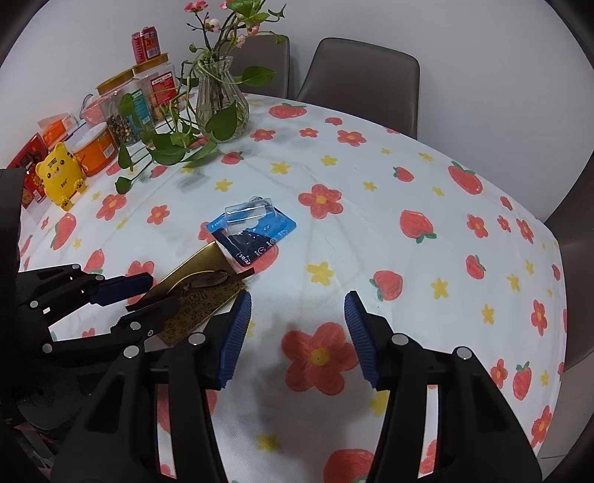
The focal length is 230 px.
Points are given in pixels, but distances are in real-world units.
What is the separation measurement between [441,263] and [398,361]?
207mm

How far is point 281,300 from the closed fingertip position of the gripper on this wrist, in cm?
8.2

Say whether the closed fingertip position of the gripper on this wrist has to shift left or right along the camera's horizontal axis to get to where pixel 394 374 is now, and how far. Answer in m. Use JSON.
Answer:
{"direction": "right", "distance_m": 0.033}

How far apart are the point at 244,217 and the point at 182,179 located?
0.136 meters

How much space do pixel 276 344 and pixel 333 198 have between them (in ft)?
0.605

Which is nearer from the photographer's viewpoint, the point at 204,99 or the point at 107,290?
the point at 107,290

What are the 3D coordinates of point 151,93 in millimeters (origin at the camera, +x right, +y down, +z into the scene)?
(-335, -335, 365)

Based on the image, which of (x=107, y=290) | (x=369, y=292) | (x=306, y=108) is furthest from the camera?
(x=306, y=108)

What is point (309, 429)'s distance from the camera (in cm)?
14.0

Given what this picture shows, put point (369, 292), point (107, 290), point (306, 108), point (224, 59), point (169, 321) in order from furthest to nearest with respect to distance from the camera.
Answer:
point (306, 108)
point (224, 59)
point (369, 292)
point (169, 321)
point (107, 290)

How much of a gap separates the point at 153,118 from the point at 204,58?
262 millimetres

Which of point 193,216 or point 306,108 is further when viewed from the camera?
point 306,108

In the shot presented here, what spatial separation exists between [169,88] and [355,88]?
60.8cm

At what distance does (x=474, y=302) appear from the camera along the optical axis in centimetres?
19.7

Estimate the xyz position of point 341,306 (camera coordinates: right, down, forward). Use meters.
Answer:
(0.042, 0.063, 0.204)

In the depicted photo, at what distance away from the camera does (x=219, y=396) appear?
153mm

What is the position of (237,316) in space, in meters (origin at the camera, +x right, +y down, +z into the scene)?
(-0.027, 0.036, 0.098)

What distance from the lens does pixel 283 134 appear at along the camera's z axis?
36.9cm

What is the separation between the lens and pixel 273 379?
16.5cm

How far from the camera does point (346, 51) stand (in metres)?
0.605

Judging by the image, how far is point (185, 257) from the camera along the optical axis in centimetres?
23.1

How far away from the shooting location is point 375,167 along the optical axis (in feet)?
1.051

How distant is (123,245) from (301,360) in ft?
0.851

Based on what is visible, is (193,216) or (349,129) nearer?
(193,216)

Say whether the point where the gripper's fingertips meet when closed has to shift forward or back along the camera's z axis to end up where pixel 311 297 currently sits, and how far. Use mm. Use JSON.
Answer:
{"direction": "forward", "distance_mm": 80}

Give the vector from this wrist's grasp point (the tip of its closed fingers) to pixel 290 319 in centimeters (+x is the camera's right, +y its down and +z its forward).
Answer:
(-0.6, 3.6, 6.8)

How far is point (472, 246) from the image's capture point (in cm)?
24.1
